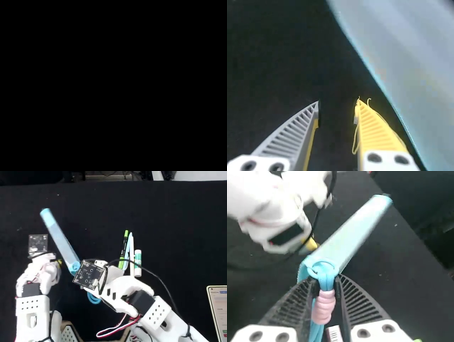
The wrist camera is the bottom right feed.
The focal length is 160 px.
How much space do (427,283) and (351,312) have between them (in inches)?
13.79

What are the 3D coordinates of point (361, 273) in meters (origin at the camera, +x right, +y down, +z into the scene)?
(0.047, 0.039, 0.323)

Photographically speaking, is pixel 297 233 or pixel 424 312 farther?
pixel 424 312

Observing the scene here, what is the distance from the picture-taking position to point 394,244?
40.4cm

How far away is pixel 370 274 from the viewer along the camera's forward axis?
330mm

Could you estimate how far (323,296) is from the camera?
120 mm

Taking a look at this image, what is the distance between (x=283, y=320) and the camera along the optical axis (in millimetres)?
81

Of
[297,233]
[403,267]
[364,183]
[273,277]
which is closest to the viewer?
[297,233]

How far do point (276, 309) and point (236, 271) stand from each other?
0.199 meters

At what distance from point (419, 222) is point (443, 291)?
400 millimetres

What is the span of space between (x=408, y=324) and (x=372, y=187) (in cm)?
40.0

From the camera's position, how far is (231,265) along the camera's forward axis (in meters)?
0.247

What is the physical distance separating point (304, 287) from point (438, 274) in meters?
0.402

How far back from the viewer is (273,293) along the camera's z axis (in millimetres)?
247

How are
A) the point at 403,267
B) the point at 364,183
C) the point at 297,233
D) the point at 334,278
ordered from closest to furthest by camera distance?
1. the point at 334,278
2. the point at 297,233
3. the point at 403,267
4. the point at 364,183

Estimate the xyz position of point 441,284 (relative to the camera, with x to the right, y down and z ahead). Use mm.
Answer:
(249, 73, 389)

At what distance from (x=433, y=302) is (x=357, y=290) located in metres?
0.321

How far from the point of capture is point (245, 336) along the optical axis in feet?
0.229

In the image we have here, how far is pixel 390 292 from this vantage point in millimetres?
325

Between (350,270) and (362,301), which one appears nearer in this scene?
(362,301)

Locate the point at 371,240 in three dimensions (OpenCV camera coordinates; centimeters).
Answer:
(7.9, -3.3, 38.3)

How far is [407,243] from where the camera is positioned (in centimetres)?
42.3
